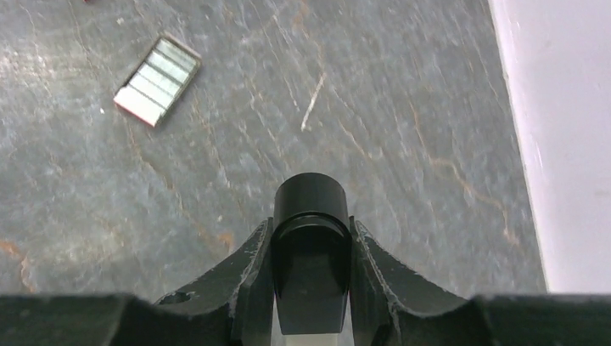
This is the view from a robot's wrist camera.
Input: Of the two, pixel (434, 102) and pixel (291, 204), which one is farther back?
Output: pixel (434, 102)
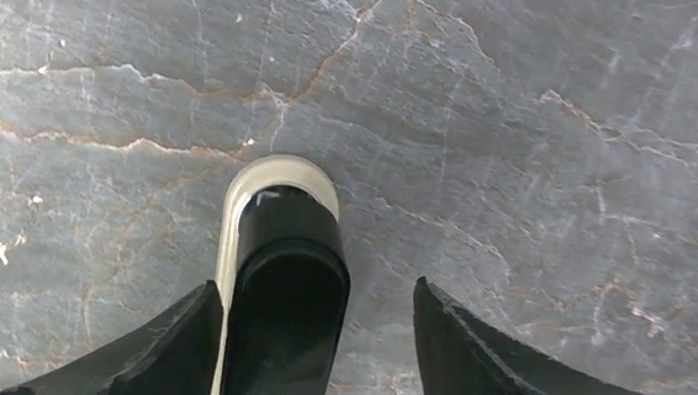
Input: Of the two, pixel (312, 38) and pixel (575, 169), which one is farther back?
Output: pixel (575, 169)
